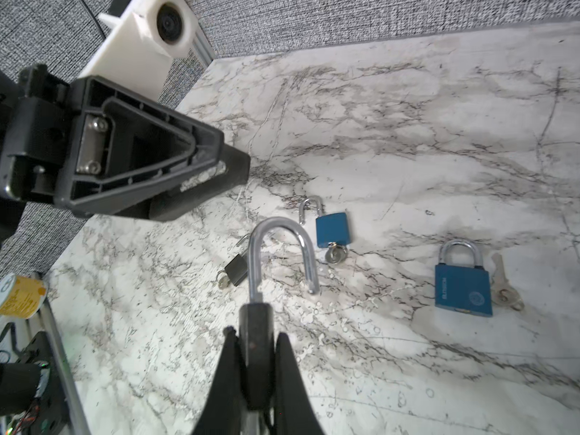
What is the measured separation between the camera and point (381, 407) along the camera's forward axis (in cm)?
21.8

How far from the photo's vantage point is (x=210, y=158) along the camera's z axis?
0.109 meters

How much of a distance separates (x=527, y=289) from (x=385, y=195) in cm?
13.8

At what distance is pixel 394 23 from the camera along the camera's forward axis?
1.452 feet

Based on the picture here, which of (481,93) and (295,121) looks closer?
(481,93)

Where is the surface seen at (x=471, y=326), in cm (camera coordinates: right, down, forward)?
(14.8, 8.4, 22.3)

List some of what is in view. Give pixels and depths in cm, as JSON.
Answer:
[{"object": "closed shackle", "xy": [462, 242], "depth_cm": 24.6}, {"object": "silver shackle", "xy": [255, 272], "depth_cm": 8.8}, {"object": "silver key", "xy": [505, 295], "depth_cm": 22.2}]

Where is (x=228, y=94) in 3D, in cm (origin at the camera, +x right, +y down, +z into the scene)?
(-15.0, -27.8, 56.3)

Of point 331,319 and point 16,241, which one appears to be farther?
point 16,241

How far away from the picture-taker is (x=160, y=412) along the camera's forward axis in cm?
27.7

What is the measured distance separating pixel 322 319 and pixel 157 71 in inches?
10.06

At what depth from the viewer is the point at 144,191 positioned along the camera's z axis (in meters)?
0.114

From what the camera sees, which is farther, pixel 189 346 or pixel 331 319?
pixel 189 346

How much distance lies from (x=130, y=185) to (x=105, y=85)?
2.07 inches

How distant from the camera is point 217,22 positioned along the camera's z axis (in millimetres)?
624

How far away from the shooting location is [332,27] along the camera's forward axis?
50.0 cm

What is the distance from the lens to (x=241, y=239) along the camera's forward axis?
1.152 ft

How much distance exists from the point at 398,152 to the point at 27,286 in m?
0.717
